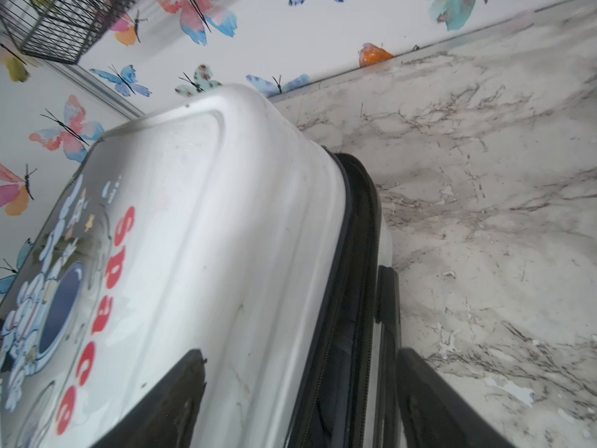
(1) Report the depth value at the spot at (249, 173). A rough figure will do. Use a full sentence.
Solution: The camera depth at the spot at (249, 173) is 0.12 m.
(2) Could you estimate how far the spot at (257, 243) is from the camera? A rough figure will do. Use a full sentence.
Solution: In camera coordinates, the spot at (257, 243) has a depth of 0.12 m.
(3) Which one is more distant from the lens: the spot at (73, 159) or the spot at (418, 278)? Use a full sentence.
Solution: Of the spot at (73, 159) and the spot at (418, 278), the more distant from the viewpoint is the spot at (73, 159).
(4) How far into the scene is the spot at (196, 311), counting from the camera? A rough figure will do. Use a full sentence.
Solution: From where the picture was taken, the spot at (196, 311) is about 0.11 m away.
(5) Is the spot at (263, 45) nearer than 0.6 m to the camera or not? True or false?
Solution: True
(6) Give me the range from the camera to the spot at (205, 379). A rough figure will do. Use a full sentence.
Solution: The range from the camera to the spot at (205, 379) is 0.11 m.
